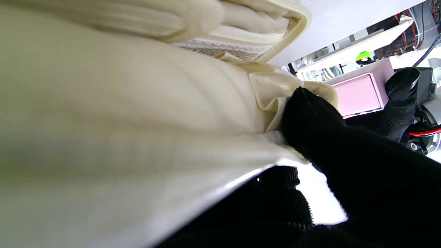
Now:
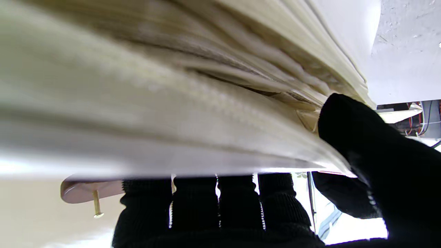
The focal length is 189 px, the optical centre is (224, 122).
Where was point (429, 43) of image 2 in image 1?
out of view
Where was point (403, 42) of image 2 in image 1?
out of view
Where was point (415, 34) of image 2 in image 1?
out of view
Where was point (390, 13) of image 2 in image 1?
out of view
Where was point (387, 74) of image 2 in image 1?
out of view
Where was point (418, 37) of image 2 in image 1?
out of view
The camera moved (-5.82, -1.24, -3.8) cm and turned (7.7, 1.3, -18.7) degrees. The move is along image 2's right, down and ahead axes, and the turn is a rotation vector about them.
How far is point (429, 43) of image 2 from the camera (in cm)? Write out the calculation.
Same point in image 1: out of view, so can't triangulate
Depth ~ 22.9 cm
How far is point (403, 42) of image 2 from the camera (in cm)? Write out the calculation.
Same point in image 1: out of view, so can't triangulate
Depth ~ 22.6 cm
